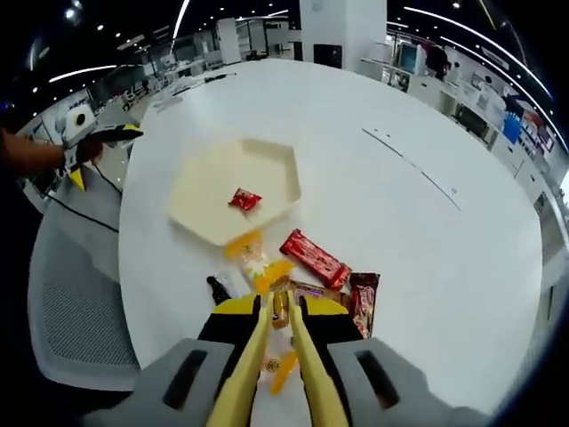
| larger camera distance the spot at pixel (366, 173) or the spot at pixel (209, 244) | the spot at pixel (366, 173) |
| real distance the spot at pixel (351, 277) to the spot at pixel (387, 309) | 6 centimetres |
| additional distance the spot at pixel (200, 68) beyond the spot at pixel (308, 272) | 351 centimetres |
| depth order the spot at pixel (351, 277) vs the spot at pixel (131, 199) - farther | the spot at pixel (131, 199) |
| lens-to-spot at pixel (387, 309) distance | 17 centimetres |
